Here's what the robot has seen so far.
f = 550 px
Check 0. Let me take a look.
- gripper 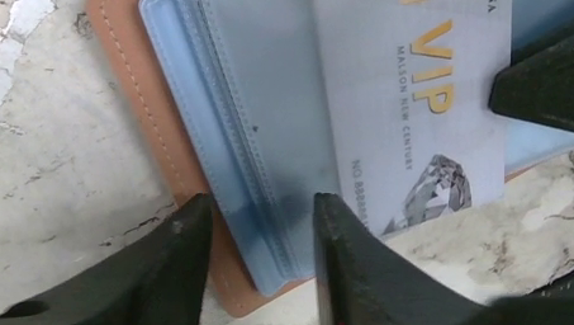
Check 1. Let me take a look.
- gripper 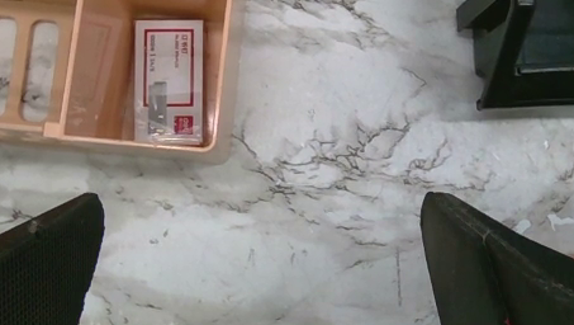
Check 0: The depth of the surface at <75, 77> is 13.9 cm.
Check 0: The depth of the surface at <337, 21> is 14.2 cm.
